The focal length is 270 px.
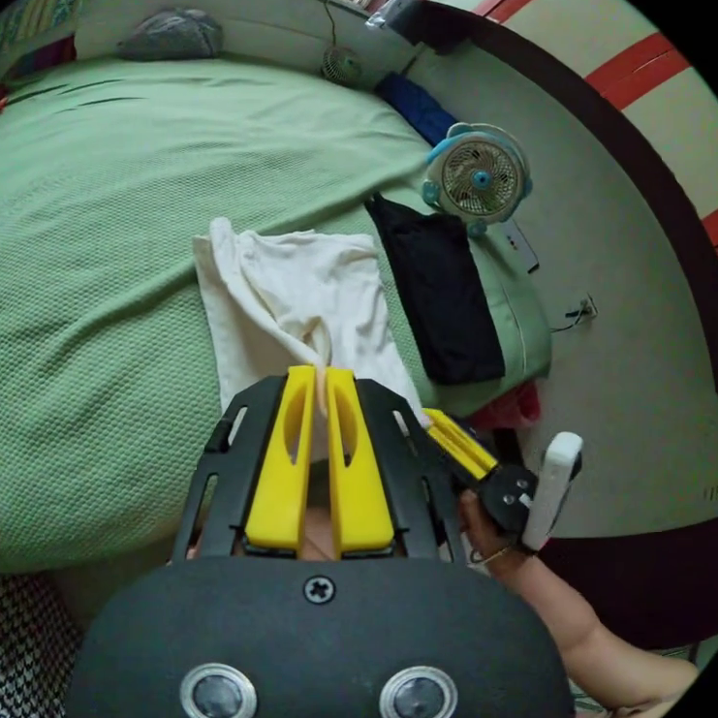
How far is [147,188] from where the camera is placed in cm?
32.1

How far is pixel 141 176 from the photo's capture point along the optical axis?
12.58 inches

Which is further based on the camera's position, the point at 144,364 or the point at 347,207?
the point at 347,207

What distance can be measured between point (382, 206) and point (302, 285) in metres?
0.322

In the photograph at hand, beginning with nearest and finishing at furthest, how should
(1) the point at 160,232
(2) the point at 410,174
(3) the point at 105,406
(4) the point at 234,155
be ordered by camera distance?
(3) the point at 105,406 < (1) the point at 160,232 < (4) the point at 234,155 < (2) the point at 410,174

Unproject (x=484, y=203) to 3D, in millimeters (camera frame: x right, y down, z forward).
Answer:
(429, -519, 789)

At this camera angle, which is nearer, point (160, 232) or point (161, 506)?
point (161, 506)

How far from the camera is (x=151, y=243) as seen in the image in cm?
30.6

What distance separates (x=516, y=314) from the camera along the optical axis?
82.1 centimetres

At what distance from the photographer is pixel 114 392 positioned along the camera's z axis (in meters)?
0.234

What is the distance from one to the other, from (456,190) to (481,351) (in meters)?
0.567

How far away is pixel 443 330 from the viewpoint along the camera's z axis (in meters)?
0.538

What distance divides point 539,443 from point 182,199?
65.66 inches

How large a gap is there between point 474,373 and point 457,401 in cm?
6.9

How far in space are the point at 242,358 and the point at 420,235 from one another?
0.506 meters

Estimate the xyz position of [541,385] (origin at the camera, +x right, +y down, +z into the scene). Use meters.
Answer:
(0.883, 0.106, 1.157)

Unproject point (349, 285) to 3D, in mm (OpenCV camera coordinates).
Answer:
(-15, -126, 458)

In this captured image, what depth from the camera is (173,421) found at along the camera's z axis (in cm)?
26.3

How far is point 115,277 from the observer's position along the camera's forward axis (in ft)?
0.866

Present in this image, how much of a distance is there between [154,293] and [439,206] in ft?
2.803

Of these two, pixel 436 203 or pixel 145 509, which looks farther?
pixel 436 203

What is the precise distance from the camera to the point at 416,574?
0.158 feet

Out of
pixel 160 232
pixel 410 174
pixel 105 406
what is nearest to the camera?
pixel 105 406
